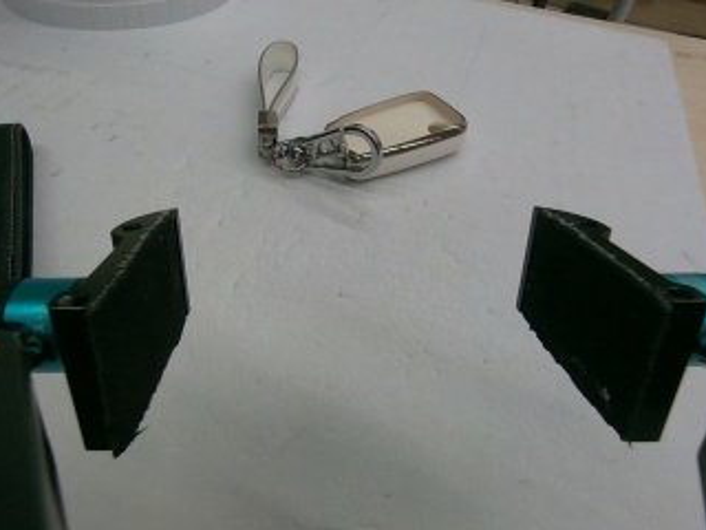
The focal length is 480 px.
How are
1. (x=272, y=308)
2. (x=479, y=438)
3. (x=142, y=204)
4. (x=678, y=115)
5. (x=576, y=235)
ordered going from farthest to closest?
(x=678, y=115)
(x=142, y=204)
(x=272, y=308)
(x=479, y=438)
(x=576, y=235)

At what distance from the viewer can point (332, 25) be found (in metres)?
0.325

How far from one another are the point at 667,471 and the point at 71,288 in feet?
0.521

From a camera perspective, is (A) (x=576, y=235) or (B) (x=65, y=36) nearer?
(A) (x=576, y=235)

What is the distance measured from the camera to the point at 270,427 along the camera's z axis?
0.135 metres

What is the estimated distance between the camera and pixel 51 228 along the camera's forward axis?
0.177 metres

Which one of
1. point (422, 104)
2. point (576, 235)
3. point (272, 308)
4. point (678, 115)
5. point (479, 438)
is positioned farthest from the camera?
point (678, 115)

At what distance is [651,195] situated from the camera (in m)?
0.229

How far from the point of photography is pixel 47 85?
0.245 meters

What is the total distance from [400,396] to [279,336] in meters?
0.043

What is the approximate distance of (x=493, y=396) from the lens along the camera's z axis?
0.151 meters

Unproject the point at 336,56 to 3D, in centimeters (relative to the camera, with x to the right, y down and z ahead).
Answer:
(-1.1, -12.9, 29.6)

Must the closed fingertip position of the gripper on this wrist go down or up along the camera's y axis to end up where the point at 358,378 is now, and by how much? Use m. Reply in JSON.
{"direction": "down", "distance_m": 0.029}

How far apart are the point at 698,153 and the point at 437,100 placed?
0.142 metres

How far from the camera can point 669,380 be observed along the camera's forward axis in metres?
0.077

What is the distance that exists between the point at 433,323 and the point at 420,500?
5.8cm

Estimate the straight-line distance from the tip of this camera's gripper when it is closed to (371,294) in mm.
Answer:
60

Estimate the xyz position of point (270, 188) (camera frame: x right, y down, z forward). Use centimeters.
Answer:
(-3.6, -3.3, 20.5)

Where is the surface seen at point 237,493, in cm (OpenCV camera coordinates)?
(-3.0, 6.0, 12.3)

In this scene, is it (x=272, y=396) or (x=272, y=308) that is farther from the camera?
(x=272, y=308)

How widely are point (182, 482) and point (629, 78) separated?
333 mm

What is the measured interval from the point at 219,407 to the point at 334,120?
0.530 feet

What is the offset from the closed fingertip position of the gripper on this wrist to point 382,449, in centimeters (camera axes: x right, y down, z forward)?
(0.8, 4.5, 2.3)

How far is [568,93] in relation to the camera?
0.947 feet

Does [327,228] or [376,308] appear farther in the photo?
[327,228]

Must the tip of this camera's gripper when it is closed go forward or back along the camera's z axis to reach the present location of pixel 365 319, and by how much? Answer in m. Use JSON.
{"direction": "forward", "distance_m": 0.052}

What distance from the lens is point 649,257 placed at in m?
0.200
